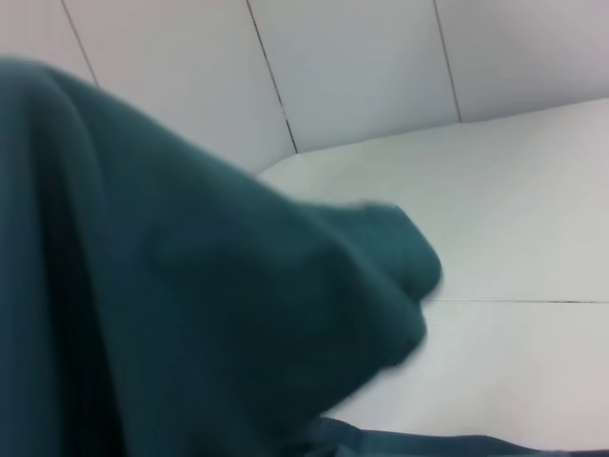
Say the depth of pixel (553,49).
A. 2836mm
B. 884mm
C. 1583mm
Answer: B.
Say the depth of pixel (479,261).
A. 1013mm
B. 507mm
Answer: B.
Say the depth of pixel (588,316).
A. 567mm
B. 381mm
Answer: B.
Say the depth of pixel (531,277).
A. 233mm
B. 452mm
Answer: B.
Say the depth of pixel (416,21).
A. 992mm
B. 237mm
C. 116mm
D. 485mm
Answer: A.
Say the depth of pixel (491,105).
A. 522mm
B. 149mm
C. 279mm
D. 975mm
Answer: D.
